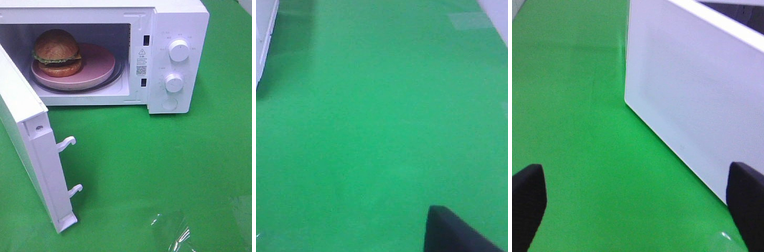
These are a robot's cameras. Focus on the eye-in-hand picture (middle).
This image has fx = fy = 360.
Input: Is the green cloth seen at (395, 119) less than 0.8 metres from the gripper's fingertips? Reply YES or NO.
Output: YES
